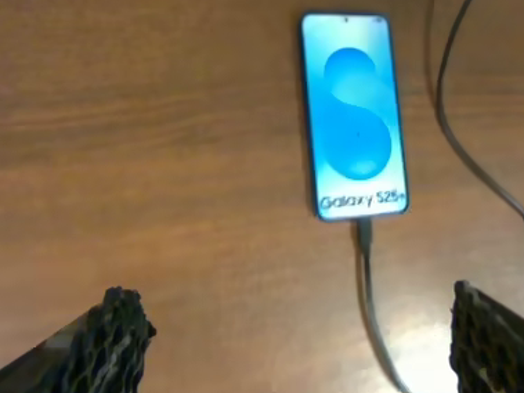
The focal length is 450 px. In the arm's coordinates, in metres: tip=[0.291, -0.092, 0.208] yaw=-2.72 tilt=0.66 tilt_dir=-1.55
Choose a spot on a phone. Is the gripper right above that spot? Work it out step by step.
Phone: at (354, 132)
Spot straight below the gripper: (204, 246)
Error right in the picture ≈ 0.106 m
Error up in the picture ≈ 0.085 m
Picture right, in the arm's axes = (cos(yaw), sin(yaw)) = (cos(-2.72), sin(-2.72)) = (-0.912, -0.409)
Picture up, in the arm's axes = (-sin(yaw), cos(yaw)) = (0.409, -0.912)
Move = error right · picture right + error up · picture up = 0.106 · (-0.912, -0.409) + 0.085 · (0.409, -0.912) = (-0.062, -0.121) m
Goal = tip + move = (0.291, -0.092) + (-0.062, -0.121) = (0.229, -0.213) m
Length of the move = √((-0.062)² + (-0.121)²) = 0.136 m
Lined up (within 0.02 m)? 0.136 ≥ 0.02, so no
